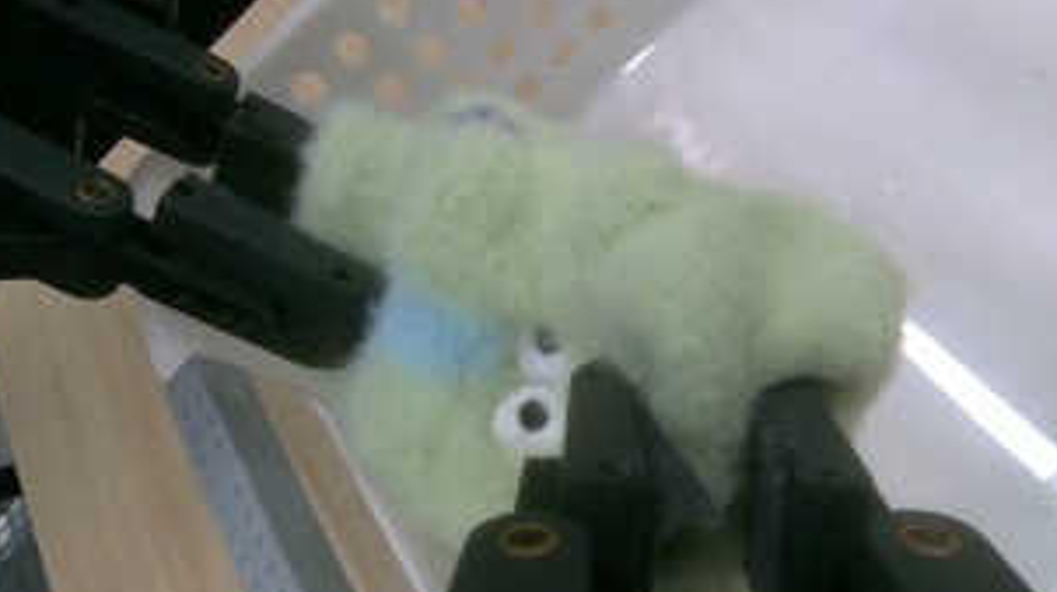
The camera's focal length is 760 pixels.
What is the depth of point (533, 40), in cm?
22.6
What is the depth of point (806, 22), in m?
0.23
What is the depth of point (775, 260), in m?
0.09
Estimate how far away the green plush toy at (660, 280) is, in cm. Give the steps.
True size ≈ 6.8 cm
Edge pixels: (371, 330), (868, 245)
Apparent size = sqrt((868 - 371)^2 + (330 - 245)^2) = 504 px
Distance from the camera = focal length * true size / apparent size = 760 * 6.8 / 504 = 10.3 cm
